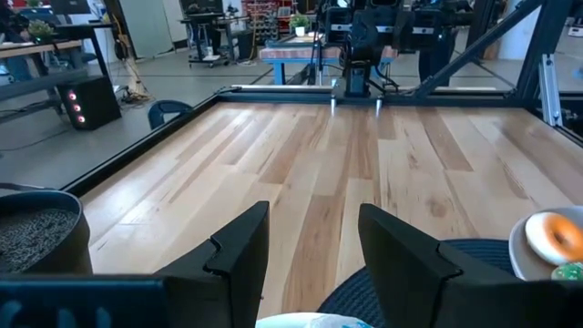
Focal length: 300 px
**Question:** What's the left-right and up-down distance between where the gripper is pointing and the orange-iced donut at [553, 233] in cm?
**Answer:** right by 22.2 cm, then down by 9.0 cm

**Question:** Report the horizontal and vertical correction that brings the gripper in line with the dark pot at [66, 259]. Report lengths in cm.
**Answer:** left by 15.9 cm, then down by 6.6 cm

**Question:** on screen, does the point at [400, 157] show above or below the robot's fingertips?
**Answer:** above

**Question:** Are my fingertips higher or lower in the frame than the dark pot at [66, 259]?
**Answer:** higher

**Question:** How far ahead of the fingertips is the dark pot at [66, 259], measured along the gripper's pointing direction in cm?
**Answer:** 6.1 cm

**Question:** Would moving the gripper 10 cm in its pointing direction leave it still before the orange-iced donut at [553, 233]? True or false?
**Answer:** true

